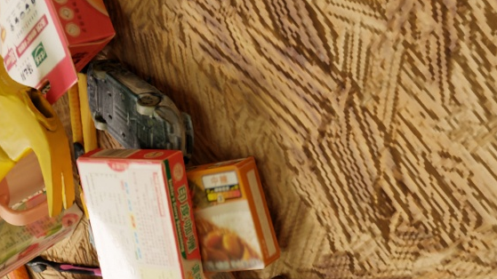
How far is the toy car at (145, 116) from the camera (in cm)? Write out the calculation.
Edges: (84, 72), (193, 148)
Physical size across the line of sight ≈ 9.9 cm
Size in pixels = √((193 − 84)² + (148 − 72)²) = 133 px
Focal length ≈ 820 px
Depth = focal length × physical size / size in pixels = 820 × 9.9 / 133 = 61.0 cm
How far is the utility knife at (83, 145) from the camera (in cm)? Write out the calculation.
Edges: (68, 89), (86, 218)
Physical size across the line of sight ≈ 11.4 cm
Size in pixels = √((86 − 68)² + (218 − 89)²) = 130 px
Depth = focal length × physical size / size in pixels = 820 × 11.4 / 130 = 71.9 cm
